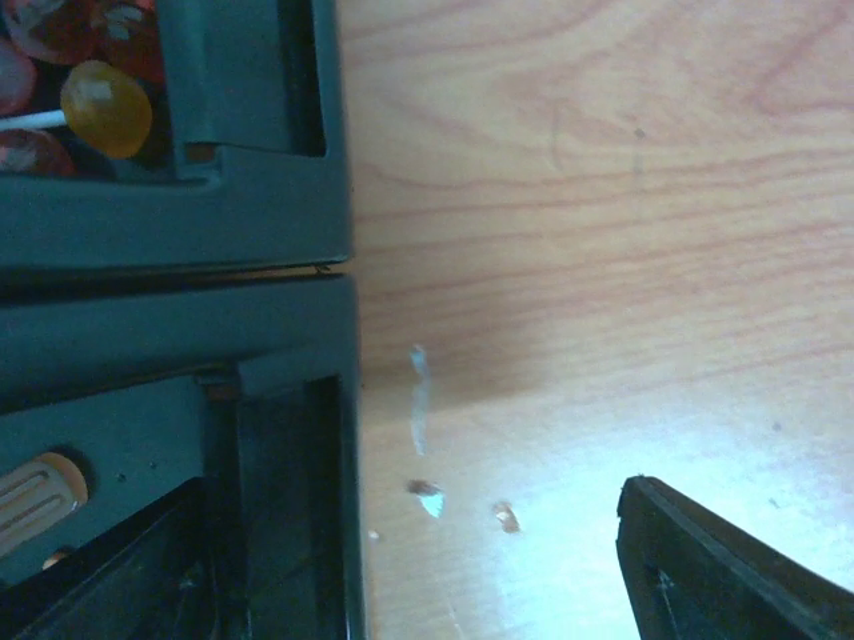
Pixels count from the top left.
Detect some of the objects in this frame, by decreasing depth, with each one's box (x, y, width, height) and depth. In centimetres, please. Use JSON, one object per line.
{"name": "beige plastic object", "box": [0, 452, 88, 105], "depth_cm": 9.9}
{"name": "red lollipop", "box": [0, 129, 75, 47], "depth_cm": 9.3}
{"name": "red lollipop", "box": [92, 0, 72, 84], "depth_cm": 9.1}

